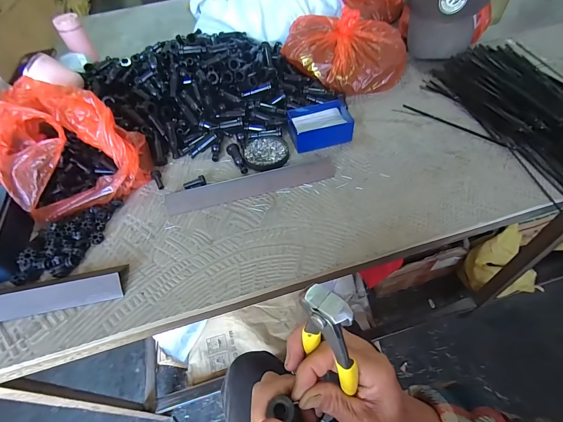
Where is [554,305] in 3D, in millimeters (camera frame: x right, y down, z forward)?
(1009, 352, 1129)

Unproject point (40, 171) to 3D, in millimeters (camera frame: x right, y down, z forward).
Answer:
(-371, -61, 455)

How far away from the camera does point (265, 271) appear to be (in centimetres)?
41.7

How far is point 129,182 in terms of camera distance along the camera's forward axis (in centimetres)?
49.6

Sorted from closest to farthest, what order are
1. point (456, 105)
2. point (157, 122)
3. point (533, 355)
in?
point (157, 122)
point (456, 105)
point (533, 355)

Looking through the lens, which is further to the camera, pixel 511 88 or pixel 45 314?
pixel 511 88

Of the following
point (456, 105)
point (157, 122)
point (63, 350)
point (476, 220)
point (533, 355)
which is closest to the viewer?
point (63, 350)

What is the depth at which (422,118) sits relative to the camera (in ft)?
2.037

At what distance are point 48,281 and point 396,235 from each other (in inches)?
20.30

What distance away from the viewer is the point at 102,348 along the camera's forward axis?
1.366 ft

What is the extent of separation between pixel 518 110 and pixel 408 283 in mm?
763

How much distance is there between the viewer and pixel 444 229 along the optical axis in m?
0.444

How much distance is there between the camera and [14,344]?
1.232 ft

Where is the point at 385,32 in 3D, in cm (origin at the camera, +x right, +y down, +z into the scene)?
(24.0, -41.4, 69.8)

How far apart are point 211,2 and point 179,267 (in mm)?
710

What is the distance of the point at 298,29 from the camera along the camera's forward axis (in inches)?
26.54

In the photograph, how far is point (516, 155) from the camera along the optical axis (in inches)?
20.86

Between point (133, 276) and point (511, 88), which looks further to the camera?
point (511, 88)

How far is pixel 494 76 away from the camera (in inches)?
24.42

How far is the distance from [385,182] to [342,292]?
728mm

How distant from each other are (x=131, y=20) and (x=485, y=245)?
1.485 meters

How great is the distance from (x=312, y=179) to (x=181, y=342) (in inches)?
31.89

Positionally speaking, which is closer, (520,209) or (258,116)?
(520,209)
